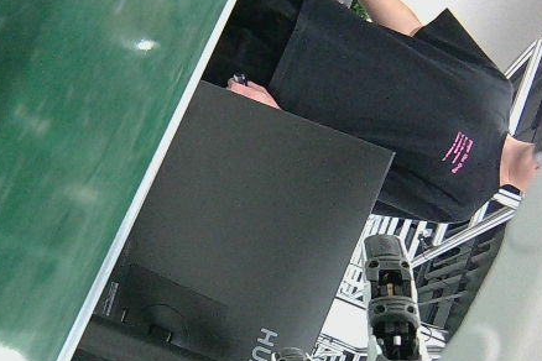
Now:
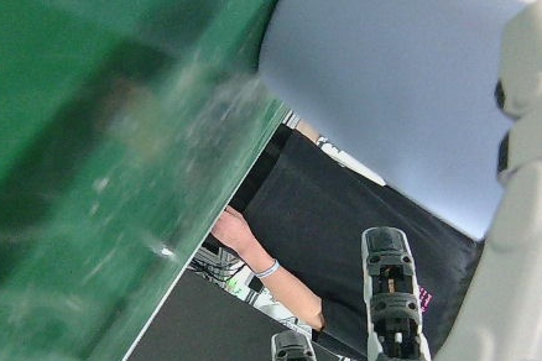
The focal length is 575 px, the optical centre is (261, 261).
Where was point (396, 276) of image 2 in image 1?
moved
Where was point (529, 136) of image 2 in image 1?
moved
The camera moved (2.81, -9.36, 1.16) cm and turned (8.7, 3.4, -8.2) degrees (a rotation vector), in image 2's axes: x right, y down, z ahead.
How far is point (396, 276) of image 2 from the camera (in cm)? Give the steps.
In image 1: it moved, so can't triangulate
Depth by eye ≈ 18.9 cm
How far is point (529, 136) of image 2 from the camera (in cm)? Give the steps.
In image 1: it moved, so can't triangulate
Depth by eye ≈ 8.0 cm
